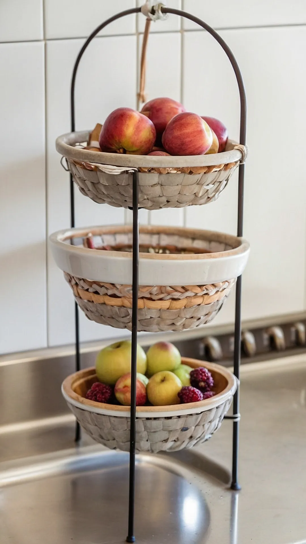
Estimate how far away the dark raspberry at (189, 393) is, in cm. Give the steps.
Opposite edges: (177, 394), (202, 394)
Actual size ≈ 3.2 cm
Apparent size = 202 − 177 = 25 px
Focal length ≈ 1500 px
Distance = focal length × actual size / apparent size = 1500 × 3.2 / 25 = 192.0 cm
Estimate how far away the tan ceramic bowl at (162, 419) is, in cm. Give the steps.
Opposite edges: (65, 402), (236, 384)
Actual size ≈ 21.6 cm
Apparent size = √((236 − 65)² + (402 − 384)²) = 172 px
Distance = focal length × actual size / apparent size = 1500 × 21.6 / 172 = 188.4 cm
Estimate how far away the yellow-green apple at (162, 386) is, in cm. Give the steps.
Opposite edges: (146, 387), (181, 387)
Actual size ≈ 4.6 cm
Apparent size = 181 − 146 = 35 px
Distance = focal length × actual size / apparent size = 1500 × 4.6 / 35 = 197.1 cm
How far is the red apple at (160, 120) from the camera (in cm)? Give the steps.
Opposite edges: (182, 105), (155, 144)
Actual size ≈ 6.0 cm
Apparent size = √((182 − 155)² + (144 − 105)²) = 47 px
Distance = focal length × actual size / apparent size = 1500 × 6.0 / 47 = 191.5 cm
